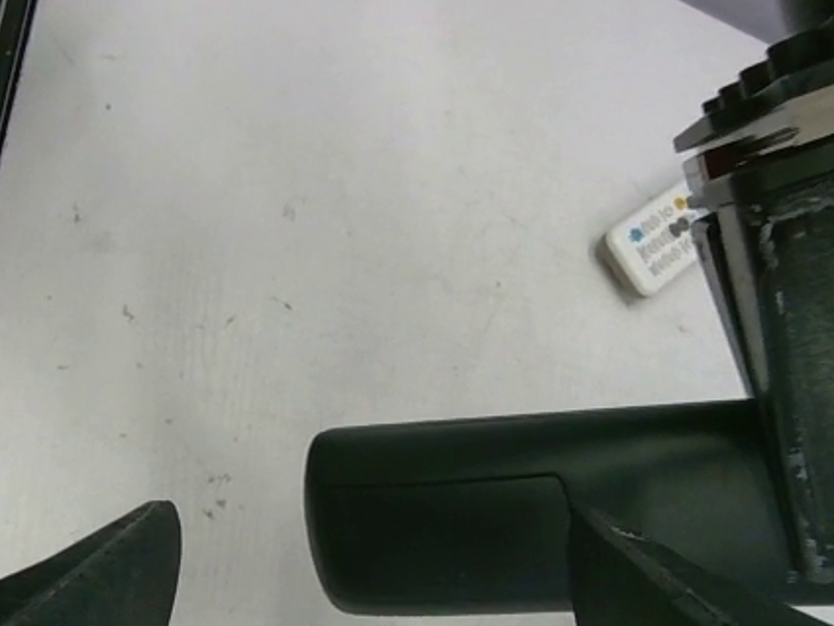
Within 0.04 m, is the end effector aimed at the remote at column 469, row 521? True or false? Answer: True
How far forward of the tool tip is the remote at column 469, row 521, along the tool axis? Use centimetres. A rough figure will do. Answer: 1 cm
